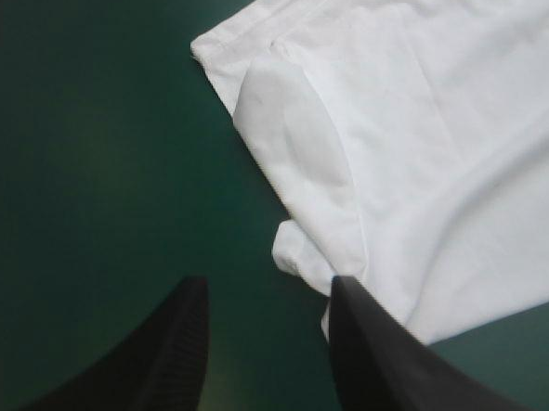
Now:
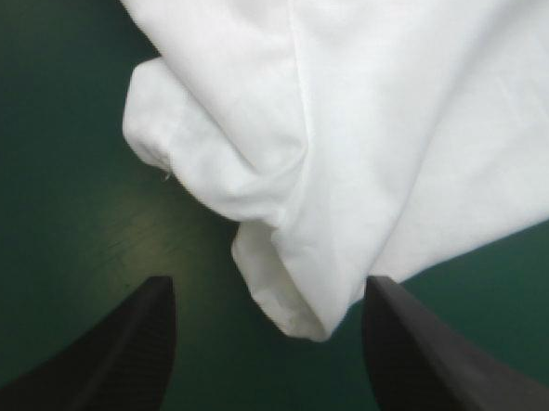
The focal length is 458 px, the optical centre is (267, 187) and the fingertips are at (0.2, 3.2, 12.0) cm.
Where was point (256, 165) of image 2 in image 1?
[340, 271]
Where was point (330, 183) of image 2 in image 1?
[377, 285]
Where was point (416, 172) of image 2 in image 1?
[423, 284]
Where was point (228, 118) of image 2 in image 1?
[326, 248]
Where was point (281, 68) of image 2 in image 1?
[353, 226]
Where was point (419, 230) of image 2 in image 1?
[426, 319]
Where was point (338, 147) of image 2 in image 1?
[381, 267]
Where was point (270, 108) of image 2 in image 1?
[347, 244]
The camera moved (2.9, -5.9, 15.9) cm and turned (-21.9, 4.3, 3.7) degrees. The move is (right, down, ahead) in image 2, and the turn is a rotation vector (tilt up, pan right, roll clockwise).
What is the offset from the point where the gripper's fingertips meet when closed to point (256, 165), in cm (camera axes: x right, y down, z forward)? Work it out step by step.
Same point in image 1: (340, 271)
Lens distortion: small
Without the rotation = (340, 271) rotated by (21.9, -4.3, -3.7) degrees = (305, 90)
Parallax in y = 90 - 165 = -75 px
Pixels from centre = 90 - 187 = -97 px
Depth = (focal length × move down - pixels from centre × move ahead) / parallax = (458 × (-5.9) - (-97) × 15.9) / (-75) = (-2702.2 - (-1542.3)) / (-75) = -1159.9 / (-75) = 15.5 cm
Right of the camera = (x - centre x) × depth / focal length = (256 - 267) × 15.5 / 458 = -0.4 cm
Down from the camera = (y - centre y) × depth / focal length = (165 - 187) × 15.5 / 458 = -0.7 cm
From the fingertips = (right, down, depth) - fingertips = (-0.4, -0.7, 15.5) - (0.2, 3.2, 12.0) = (-0.6, -3.9, 3.5) cm
Between the fingers? no
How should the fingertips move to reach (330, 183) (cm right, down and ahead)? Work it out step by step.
Same point in image 1: (377, 285)
Lens distortion: small
Without the rotation = (377, 285) rotated by (21.9, -4.3, -3.7) degrees = (341, 102)
Parallax in y = 102 - 183 = -81 px
Pixels from centre = 102 - 187 = -85 px
Depth = (focal length × move down - pixels from centre × move ahead) / parallax = (458 × (-5.9) - (-85) × 15.9) / (-81) = (-2702.2 - (-1351.5)) / (-81) = -1350.7 / (-81) = 16.7 cm
Right of the camera = (x - centre x) × depth / focal length = (330 - 267) × 16.7 / 458 = 2.3 cm
Down from the camera = (y - centre y) × depth / focal length = (183 - 187) × 16.7 / 458 = -0.1 cm
From the fingertips = (right, down, depth) - fingertips = (2.3, -0.1, 16.7) - (0.2, 3.2, 12.0) = (2.1, -3.3, 4.7) cm
Between the fingers? no
